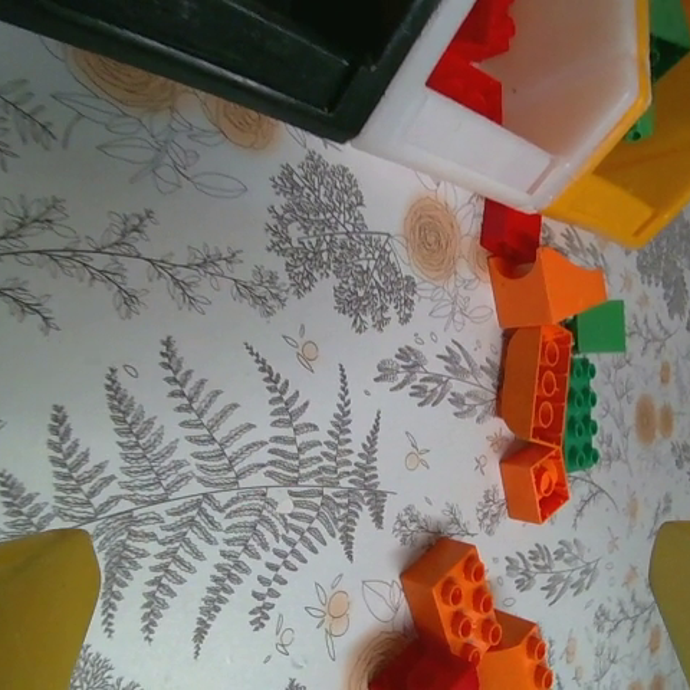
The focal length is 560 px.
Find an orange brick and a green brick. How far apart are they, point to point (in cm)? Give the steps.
Orange brick: at (449, 597), depth ≈ 22.8 cm
Green brick: at (598, 329), depth ≈ 32.8 cm
Difference across the image ≈ 15.2 cm
Depth difference = 32.8 − 22.8 = 10.0 cm
Total distance = √(difference across the image² + depth difference²) = √(15.2² + 10.0²) = 18.2 cm
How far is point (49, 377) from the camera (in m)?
0.155
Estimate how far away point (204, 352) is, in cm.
18.6
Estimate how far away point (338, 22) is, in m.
0.175
